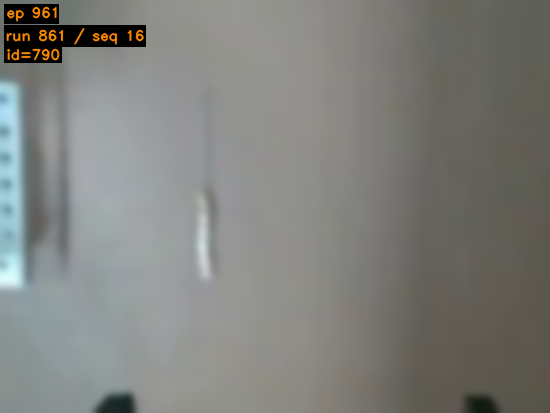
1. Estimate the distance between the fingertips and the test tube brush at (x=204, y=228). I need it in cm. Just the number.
44.3
